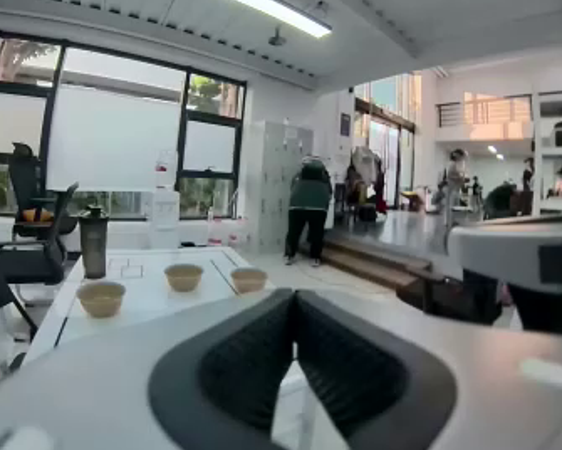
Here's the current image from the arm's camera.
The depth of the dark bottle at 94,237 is 0.66 meters.
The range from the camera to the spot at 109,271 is 0.75 meters.
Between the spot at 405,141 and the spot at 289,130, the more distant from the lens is the spot at 405,141.
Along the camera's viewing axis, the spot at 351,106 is 4.42 meters out.
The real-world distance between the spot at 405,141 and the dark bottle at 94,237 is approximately 5.44 meters.
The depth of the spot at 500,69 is 3.34 meters.
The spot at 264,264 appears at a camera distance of 3.10 meters.
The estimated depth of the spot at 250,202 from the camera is 3.47 meters.
